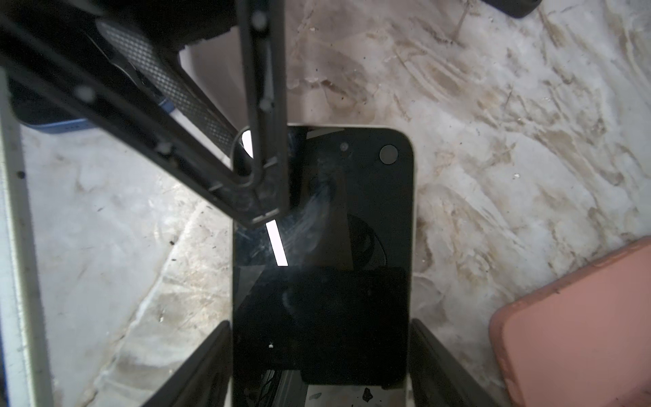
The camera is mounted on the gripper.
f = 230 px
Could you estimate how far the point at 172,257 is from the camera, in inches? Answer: 4.5 inches
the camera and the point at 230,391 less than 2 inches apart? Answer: no
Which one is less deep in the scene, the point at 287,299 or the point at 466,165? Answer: the point at 287,299
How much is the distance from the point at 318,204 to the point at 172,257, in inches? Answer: 3.2 inches
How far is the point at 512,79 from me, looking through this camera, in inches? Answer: 6.1 inches
